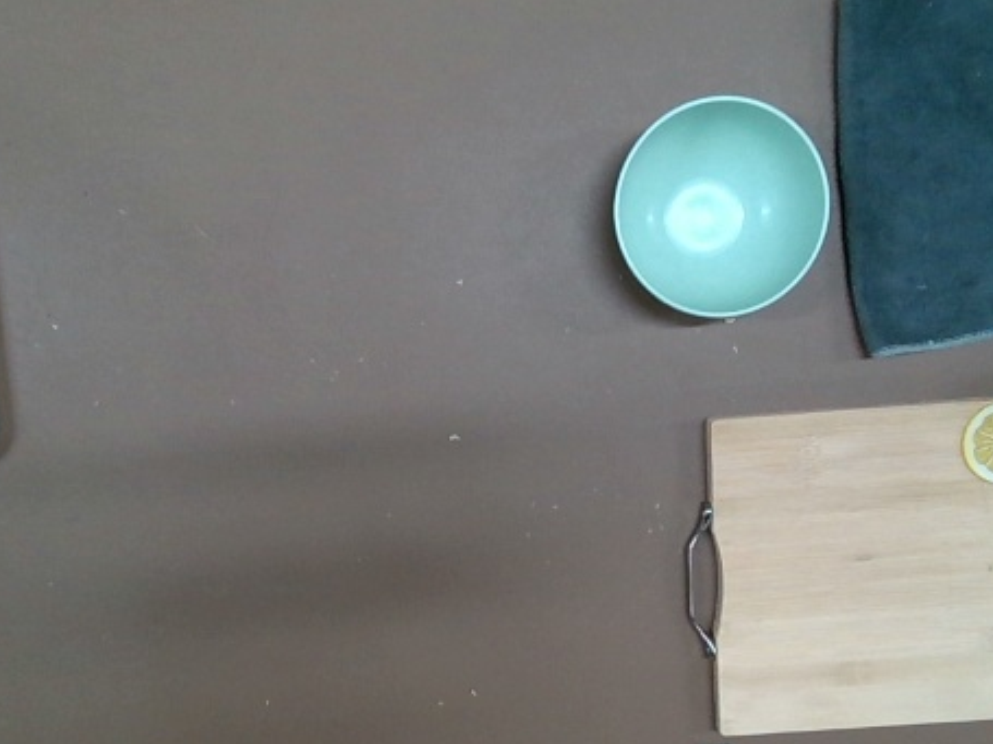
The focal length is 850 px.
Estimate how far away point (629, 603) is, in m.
0.619
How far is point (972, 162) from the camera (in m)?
0.562
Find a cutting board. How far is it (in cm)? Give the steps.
Pixel: (887, 577)
Endpoints: (937, 403), (956, 721)
Size in pixels = √((956 - 937)² + (721 - 403)²) = 319 px
Physical size ≈ 23.8 cm
Distance = focal length · physical size / size in pixels = 850 · 23.8 / 319 = 63.4 cm
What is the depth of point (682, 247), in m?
0.568
